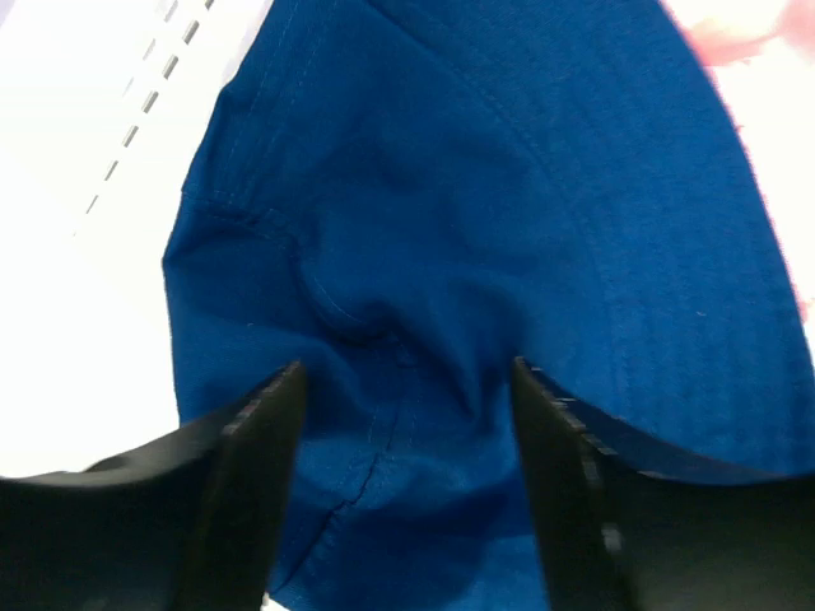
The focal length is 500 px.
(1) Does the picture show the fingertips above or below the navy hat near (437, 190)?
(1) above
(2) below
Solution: (2)
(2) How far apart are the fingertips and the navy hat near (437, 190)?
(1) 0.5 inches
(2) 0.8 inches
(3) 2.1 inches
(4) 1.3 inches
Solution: (3)
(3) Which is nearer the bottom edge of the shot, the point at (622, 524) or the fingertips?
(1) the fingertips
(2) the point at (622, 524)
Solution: (2)
